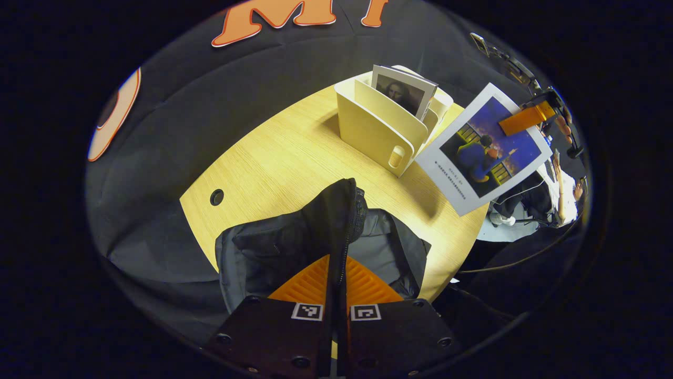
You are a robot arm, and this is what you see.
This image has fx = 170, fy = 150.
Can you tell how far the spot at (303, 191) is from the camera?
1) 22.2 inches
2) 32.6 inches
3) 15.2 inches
3)
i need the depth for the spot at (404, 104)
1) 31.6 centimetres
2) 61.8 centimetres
1)
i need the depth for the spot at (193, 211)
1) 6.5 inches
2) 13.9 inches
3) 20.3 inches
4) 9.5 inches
2)
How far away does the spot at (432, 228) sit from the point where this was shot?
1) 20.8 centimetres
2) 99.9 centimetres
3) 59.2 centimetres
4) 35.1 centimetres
4)
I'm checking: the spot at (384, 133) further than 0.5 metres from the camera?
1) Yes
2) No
2)
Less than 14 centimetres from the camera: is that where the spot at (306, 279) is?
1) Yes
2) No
1)
